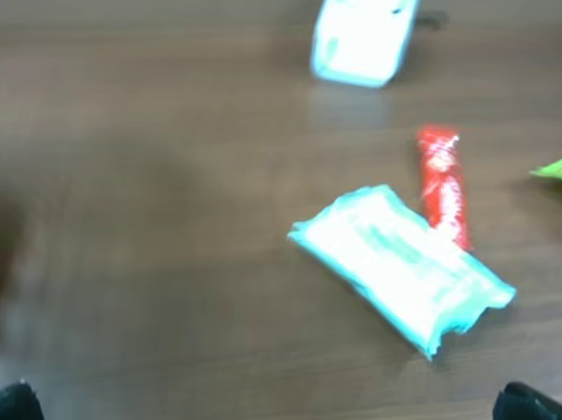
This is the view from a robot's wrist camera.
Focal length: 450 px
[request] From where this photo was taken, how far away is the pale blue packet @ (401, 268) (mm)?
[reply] 280
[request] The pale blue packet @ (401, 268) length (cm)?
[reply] 11.7
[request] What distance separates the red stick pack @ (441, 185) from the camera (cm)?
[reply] 35.8
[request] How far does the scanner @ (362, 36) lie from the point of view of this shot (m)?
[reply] 0.468
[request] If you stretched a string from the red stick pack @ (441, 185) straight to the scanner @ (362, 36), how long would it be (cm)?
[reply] 20.8
